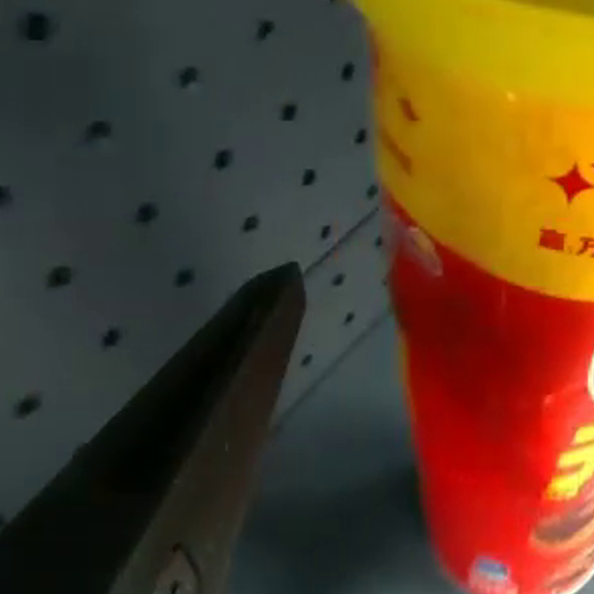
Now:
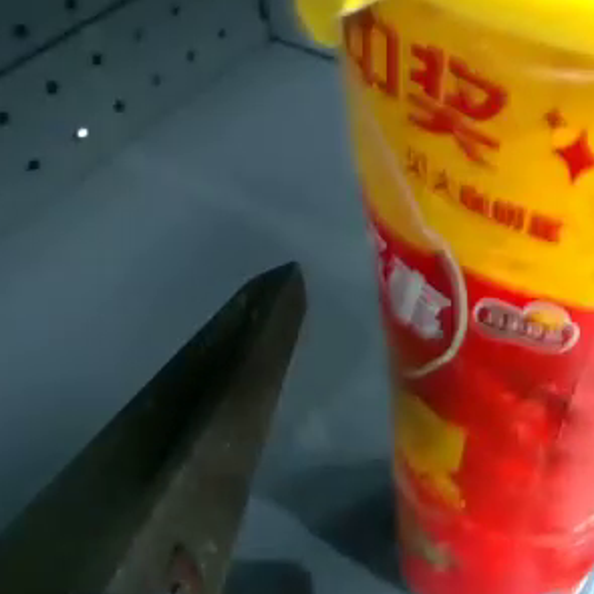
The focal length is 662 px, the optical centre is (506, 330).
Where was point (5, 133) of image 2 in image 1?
[337, 295]
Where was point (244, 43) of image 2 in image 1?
hidden
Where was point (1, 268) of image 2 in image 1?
[319, 438]
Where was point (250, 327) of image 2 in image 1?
on the gripper
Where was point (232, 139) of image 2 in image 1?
hidden
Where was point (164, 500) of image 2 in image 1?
on the gripper
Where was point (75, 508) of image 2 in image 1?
on the gripper
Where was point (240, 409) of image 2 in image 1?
on the gripper
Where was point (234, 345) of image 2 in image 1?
on the gripper
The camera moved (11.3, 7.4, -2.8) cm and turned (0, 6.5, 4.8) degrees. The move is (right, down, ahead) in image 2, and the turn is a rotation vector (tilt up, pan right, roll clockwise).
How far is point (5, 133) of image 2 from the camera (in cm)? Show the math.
In image 1: (337, 295)
Lens distortion: too large to triangulate
Estimated depth ≈ 26.8 cm
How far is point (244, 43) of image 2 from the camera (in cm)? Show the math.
In image 1: hidden, so can't triangulate
Estimated depth ≈ 36.5 cm
